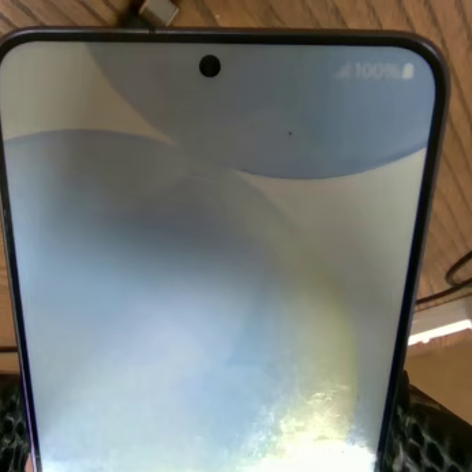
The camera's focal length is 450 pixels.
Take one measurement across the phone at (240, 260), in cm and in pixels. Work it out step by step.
Real size ≈ 7.1 cm
Opposite edges: (7, 258), (419, 263)
Size in the image = √((419 − 7)² + (263 − 258)²) = 412 px
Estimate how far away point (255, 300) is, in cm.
7.9
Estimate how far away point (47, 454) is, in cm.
9.0
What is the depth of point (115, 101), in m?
0.067
